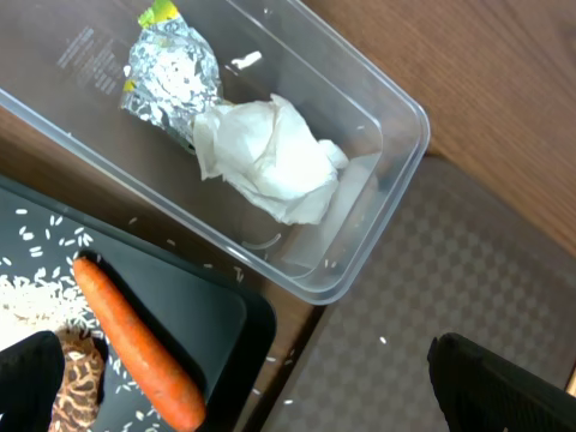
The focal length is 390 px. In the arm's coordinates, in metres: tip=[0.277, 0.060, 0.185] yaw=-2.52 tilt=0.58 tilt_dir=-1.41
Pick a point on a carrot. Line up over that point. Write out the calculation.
Carrot: pixel (171, 390)
Going straight down, the gripper lands at: (172, 276)
Offset right in the picture ≈ -0.002 m
Offset up in the picture ≈ -0.071 m
Picture right, in the arm's axes = (cos(yaw), sin(yaw)) = (cos(-2.52), sin(-2.52)) = (-0.813, -0.582)
Picture up, in the arm's axes = (-sin(yaw), cos(yaw)) = (0.582, -0.813)
Move = offset right × picture right + offset up × picture up = -0.002 × (-0.813, -0.582) + (-0.071) × (0.582, -0.813) = (-0.040, 0.059) m
Goal = tip + move = (0.277, 0.060) + (-0.040, 0.059) = (0.237, 0.119) m
Distance to move = √((-0.040)² + 0.059²) = 0.071 m
Already lined up (within 0.02 m)? 0.071 ≥ 0.02, so no
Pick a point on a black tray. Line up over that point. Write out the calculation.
Black tray: pixel (192, 304)
Going straight down, the gripper lands at: (172, 276)
Offset right in the picture ≈ 0.015 m
Offset up in the picture ≈ -0.020 m
Picture right, in the arm's axes = (cos(yaw), sin(yaw)) = (cos(-2.52), sin(-2.52)) = (-0.813, -0.582)
Picture up, in the arm's axes = (-sin(yaw), cos(yaw)) = (0.582, -0.813)
Move = offset right × picture right + offset up × picture up = 0.015 × (-0.813, -0.582) + (-0.020) × (0.582, -0.813) = (-0.024, 0.008) m
Goal = tip + move = (0.277, 0.060) + (-0.024, 0.008) = (0.253, 0.068) m
Distance to move = √((-0.024)² + 0.008²) = 0.025 m
Already lined up (within 0.02 m)? 0.025 ≥ 0.02, so no
